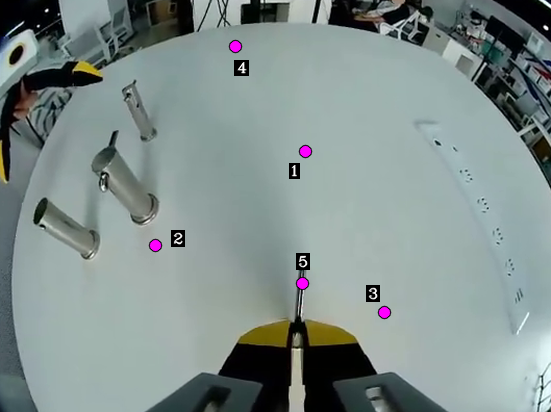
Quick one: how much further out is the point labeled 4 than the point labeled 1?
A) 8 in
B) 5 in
B) 5 in
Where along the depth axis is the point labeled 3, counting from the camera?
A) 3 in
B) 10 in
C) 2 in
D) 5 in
D) 5 in
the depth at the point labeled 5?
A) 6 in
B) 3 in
A) 6 in
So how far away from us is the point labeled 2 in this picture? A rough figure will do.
6 in.
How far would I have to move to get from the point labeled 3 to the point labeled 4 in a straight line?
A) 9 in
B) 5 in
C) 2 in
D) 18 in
D) 18 in
